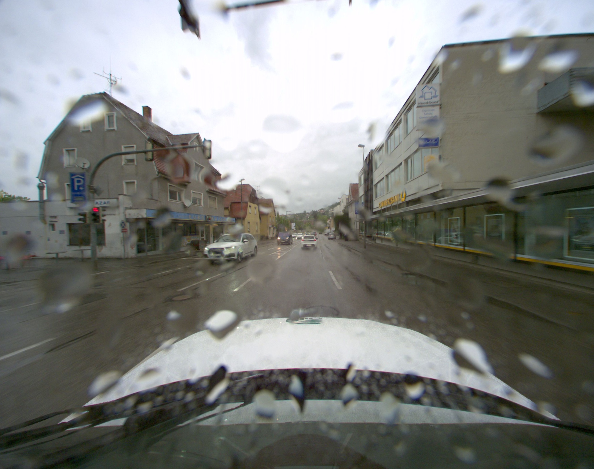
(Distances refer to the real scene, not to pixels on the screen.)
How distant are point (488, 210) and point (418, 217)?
22.8 ft

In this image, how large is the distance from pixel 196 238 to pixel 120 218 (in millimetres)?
8572

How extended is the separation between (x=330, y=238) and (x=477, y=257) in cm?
4393

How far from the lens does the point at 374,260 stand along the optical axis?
13.5 m

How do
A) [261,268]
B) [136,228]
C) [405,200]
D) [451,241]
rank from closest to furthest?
[261,268] → [451,241] → [405,200] → [136,228]

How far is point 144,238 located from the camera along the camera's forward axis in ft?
53.9

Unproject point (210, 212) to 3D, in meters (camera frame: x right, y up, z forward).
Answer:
(-10.75, 2.42, 26.40)

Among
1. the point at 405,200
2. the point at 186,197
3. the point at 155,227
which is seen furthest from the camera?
the point at 186,197

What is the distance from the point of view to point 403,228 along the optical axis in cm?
2004

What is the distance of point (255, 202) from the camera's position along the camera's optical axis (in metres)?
43.8

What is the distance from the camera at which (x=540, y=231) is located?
674cm

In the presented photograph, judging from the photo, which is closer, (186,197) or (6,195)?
(186,197)

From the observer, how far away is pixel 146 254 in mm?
16559

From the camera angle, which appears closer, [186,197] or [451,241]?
[451,241]

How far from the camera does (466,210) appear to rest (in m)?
11.2

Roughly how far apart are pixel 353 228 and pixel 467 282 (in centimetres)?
3960

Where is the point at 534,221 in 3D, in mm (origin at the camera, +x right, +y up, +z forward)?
(7119, 351, 6787)

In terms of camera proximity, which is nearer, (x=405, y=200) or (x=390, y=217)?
(x=405, y=200)

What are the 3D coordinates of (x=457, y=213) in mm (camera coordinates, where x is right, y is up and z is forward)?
(8205, 1022, 11641)

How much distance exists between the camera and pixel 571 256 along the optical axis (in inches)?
225

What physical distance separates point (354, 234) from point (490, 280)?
112 ft

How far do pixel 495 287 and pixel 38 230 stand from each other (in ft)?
84.6

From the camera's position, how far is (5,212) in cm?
1601
